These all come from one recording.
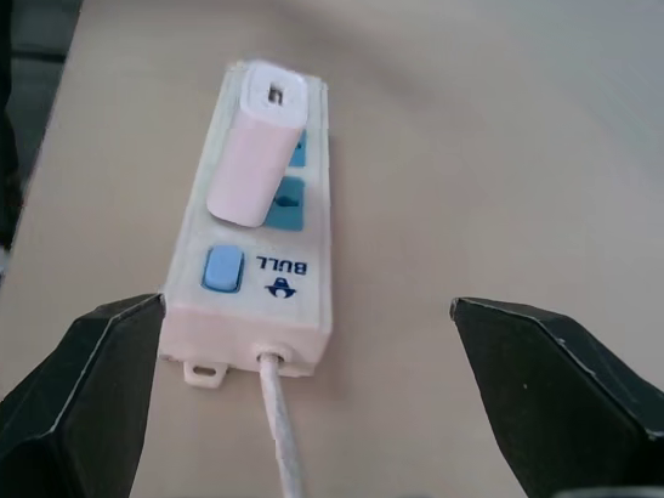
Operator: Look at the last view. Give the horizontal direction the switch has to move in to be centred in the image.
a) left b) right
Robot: b
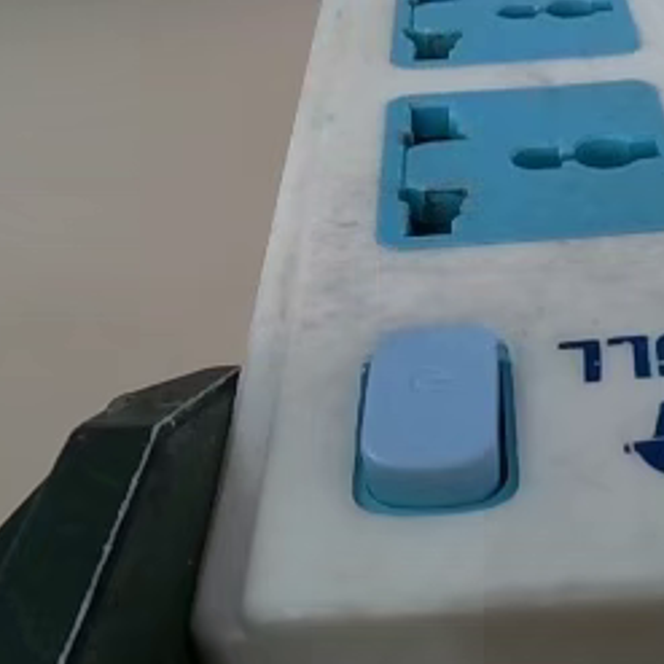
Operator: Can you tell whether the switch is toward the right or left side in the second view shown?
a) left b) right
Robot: b
